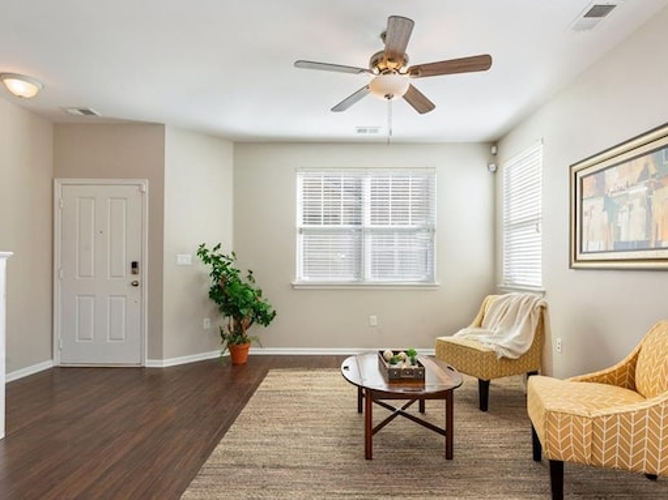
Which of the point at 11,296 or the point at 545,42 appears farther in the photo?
the point at 11,296

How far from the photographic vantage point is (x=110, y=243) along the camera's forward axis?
4454mm

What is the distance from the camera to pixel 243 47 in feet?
9.29

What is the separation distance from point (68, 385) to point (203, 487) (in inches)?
99.7

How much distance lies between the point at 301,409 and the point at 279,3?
112 inches

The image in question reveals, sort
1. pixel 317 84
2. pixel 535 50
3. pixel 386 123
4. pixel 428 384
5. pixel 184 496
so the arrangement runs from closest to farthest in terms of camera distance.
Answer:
pixel 184 496, pixel 428 384, pixel 535 50, pixel 317 84, pixel 386 123

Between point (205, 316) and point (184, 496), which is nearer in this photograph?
point (184, 496)

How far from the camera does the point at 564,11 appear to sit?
7.94 feet

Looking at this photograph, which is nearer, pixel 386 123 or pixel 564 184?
pixel 564 184

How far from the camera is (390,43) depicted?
2306 mm

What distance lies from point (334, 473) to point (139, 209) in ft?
11.8

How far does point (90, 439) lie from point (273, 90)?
3.03m

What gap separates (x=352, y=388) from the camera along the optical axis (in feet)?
12.0

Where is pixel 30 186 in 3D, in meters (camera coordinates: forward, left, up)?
(4.17, 3.21, 0.68)

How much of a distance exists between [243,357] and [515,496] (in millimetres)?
3252

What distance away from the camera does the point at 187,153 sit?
4.68 meters

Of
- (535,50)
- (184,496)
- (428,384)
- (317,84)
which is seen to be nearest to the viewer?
(184,496)

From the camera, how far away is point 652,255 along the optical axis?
8.00 ft

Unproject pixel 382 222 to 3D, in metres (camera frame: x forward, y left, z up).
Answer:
(5.11, -0.62, 0.35)

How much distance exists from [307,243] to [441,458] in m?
3.21

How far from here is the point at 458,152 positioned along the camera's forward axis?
200 inches

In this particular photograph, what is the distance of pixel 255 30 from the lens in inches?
103

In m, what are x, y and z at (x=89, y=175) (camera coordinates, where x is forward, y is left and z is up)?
(4.47, 2.77, 0.84)
